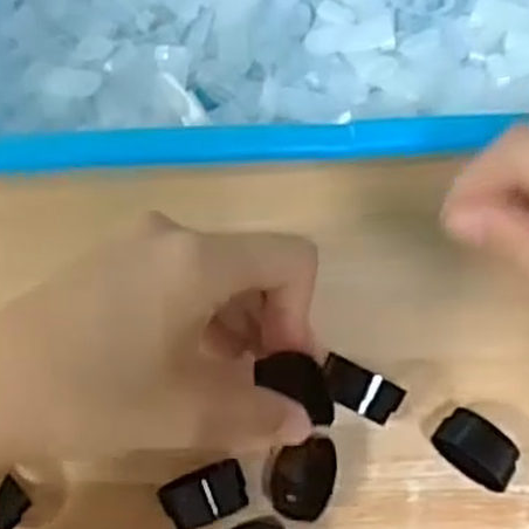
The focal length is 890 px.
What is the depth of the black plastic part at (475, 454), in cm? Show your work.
Edge pixels: (441, 421), (513, 475)
Physical size ≈ 3.6 cm
Apparent size = √((513 − 441)² + (475 − 421)²) = 90 px
Depth = focal length × physical size / apparent size = 890 × 3.6 / 90 = 35.6 cm
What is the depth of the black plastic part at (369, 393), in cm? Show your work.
Edge pixels: (323, 367), (400, 405)
Physical size ≈ 3.6 cm
Apparent size = √((400 − 323)² + (405 − 367)²) = 86 px
Depth = focal length × physical size / apparent size = 890 × 3.6 / 86 = 37.3 cm
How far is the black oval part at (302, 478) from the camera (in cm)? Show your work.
Edge pixels: (310, 436), (310, 522)
Physical size ≈ 3.4 cm
Apparent size = 522 − 436 = 86 px
Depth = focal length × physical size / apparent size = 890 × 3.4 / 86 = 35.2 cm
